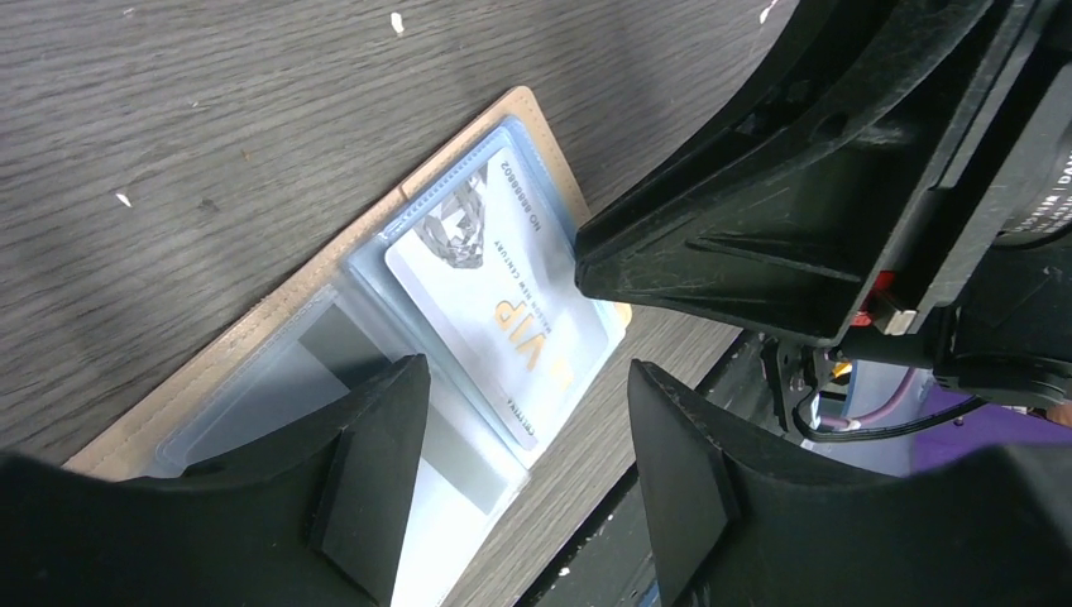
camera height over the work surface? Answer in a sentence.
The lens's height over the work surface is 13.8 centimetres.

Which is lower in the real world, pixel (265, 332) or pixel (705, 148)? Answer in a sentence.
The one that's lower is pixel (265, 332).

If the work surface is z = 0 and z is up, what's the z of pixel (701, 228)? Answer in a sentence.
Measured up from the work surface, pixel (701, 228) is at 5.7 centimetres.

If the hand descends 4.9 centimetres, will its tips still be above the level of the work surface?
Nope.

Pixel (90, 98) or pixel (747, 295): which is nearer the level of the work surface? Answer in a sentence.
Of pixel (90, 98) and pixel (747, 295), pixel (90, 98) is lower.

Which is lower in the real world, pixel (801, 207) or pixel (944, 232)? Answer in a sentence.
The one that's lower is pixel (801, 207).

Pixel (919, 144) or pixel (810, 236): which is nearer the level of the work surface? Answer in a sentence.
Of pixel (919, 144) and pixel (810, 236), pixel (810, 236) is lower.

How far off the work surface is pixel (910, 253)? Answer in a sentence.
Measured up from the work surface, pixel (910, 253) is at 9.9 centimetres.

